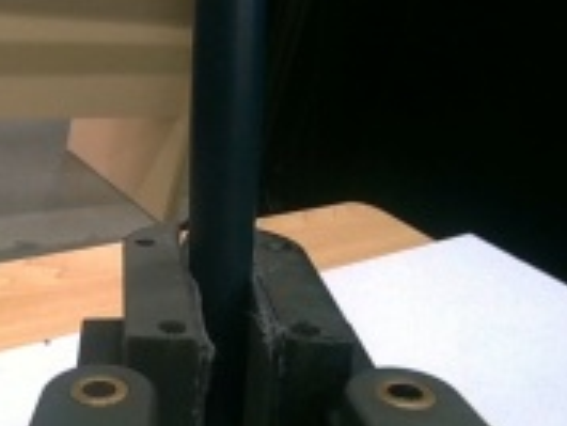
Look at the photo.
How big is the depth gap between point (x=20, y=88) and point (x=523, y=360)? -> 42.4 in
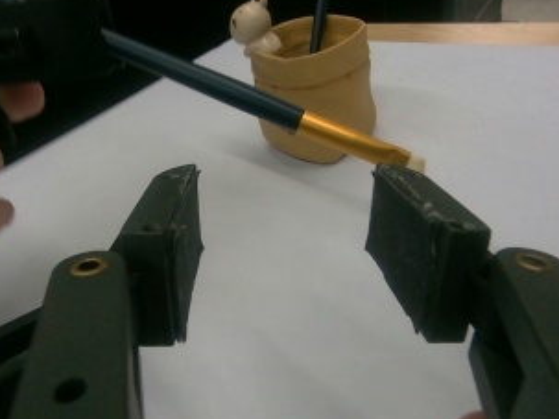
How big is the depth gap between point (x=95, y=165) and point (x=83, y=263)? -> 11.5 in
